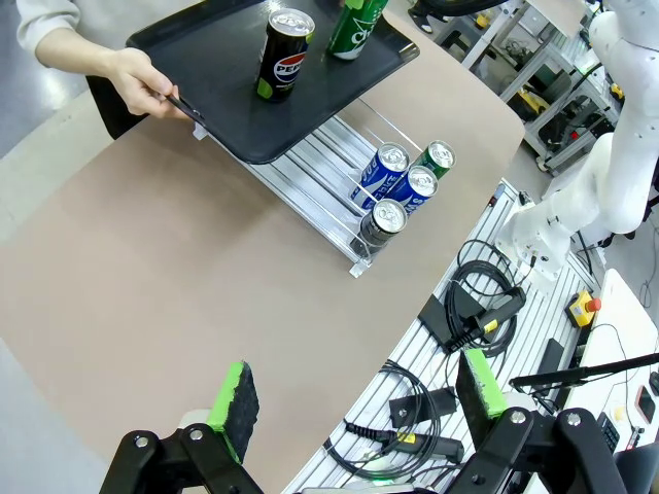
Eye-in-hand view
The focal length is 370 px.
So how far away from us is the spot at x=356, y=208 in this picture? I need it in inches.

25.3 inches

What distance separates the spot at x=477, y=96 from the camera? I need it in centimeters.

87.8 centimeters

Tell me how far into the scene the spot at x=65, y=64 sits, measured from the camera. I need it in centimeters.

44.6 centimeters

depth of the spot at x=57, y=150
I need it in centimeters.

137.1 centimeters

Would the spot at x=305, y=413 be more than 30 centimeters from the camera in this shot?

yes

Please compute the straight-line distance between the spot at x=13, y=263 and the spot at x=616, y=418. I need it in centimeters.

145.6 centimeters

